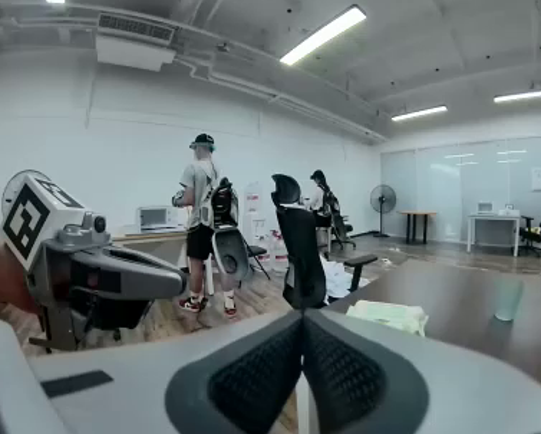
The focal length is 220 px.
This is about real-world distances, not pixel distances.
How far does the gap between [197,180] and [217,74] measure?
74.18 inches

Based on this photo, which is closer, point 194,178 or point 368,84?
point 194,178

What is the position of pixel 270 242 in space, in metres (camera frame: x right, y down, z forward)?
(-0.004, 0.397, 3.410)

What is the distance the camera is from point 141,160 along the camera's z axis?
2.78 meters

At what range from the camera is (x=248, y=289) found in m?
2.61

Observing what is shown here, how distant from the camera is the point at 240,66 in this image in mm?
3161

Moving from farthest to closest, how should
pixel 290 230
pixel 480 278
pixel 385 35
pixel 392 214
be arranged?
pixel 392 214 → pixel 385 35 → pixel 290 230 → pixel 480 278

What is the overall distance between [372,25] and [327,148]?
2.65 meters

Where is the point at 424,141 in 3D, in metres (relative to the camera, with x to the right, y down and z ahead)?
(3.831, -1.900, 4.416)

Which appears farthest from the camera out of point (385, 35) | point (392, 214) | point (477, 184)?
point (392, 214)

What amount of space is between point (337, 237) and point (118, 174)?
3.91 metres

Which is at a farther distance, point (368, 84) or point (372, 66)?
point (368, 84)

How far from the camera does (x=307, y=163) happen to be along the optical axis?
4329 millimetres

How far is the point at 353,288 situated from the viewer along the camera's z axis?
1271 mm

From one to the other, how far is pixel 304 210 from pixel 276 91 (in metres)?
2.81

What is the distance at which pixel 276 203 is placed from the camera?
136.9 cm

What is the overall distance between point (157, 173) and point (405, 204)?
18.227ft

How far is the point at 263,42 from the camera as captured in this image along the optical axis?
121.15 inches

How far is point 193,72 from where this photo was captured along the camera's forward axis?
2661 mm

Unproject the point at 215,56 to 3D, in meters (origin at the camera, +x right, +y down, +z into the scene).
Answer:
(-0.880, -2.341, 2.742)

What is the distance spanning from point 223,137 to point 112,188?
1.79 m

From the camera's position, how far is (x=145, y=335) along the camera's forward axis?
1.64m

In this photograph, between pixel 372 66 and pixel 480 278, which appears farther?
pixel 372 66
